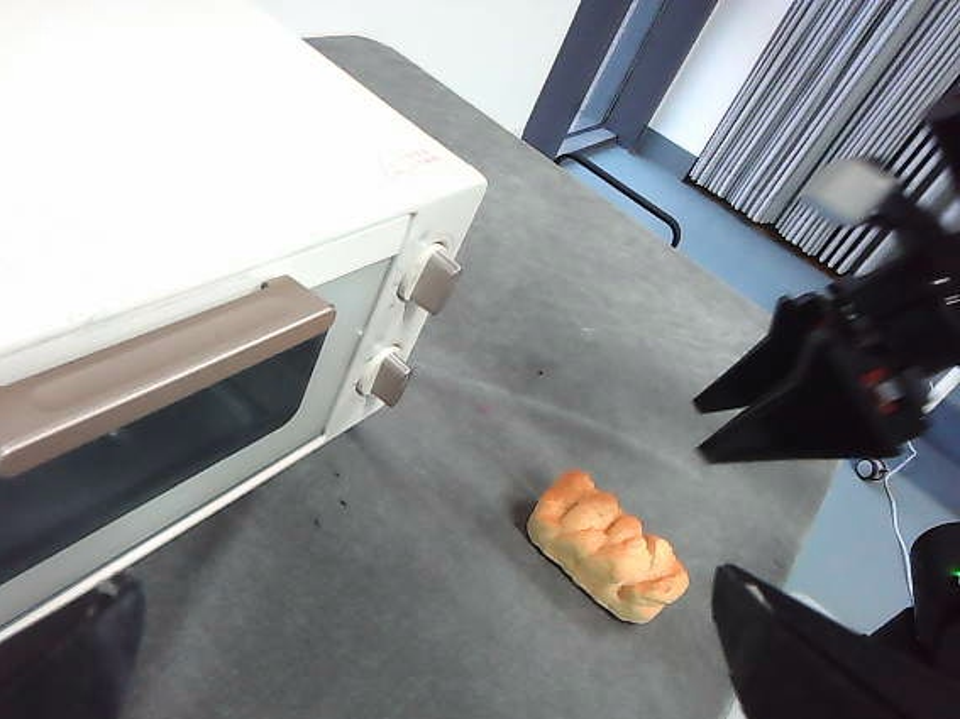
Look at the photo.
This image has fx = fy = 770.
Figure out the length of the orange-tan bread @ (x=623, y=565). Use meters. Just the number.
0.103
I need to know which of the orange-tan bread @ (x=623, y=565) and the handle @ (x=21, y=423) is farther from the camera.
orange-tan bread
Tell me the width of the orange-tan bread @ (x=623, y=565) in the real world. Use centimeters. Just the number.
5.8
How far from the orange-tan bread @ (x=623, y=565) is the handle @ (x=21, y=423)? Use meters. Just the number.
0.368
